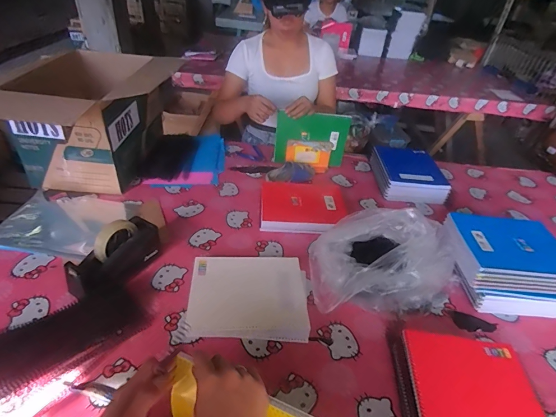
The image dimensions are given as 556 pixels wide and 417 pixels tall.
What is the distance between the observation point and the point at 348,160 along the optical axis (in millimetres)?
1407

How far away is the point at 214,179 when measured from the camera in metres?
1.201

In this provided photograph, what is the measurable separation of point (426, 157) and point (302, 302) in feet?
2.766

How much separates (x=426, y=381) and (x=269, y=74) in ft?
3.731

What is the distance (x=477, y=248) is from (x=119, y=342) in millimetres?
828

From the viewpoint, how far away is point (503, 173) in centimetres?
141.8

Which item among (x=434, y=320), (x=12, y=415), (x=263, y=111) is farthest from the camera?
(x=263, y=111)

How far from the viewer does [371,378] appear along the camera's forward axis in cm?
66.5

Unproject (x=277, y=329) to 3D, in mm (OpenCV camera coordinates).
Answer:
(-1, 257, 728)

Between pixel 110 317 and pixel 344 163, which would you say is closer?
pixel 110 317

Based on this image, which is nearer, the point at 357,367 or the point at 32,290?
the point at 357,367

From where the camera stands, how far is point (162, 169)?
3.901 feet

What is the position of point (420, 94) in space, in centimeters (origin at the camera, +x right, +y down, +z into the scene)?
(95.8, -76.9, 231.5)

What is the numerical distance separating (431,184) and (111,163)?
103.0cm

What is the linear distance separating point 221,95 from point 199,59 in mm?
1234

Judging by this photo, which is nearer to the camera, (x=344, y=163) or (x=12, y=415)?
(x=12, y=415)

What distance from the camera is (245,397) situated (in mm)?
380

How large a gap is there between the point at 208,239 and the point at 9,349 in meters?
0.473

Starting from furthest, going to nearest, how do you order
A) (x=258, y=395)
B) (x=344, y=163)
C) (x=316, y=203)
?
(x=344, y=163)
(x=316, y=203)
(x=258, y=395)

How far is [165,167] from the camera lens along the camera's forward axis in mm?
1199

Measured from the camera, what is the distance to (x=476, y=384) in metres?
0.558

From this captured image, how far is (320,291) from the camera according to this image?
28.87 inches

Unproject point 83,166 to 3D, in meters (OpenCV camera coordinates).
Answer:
(-0.575, -0.124, 1.016)
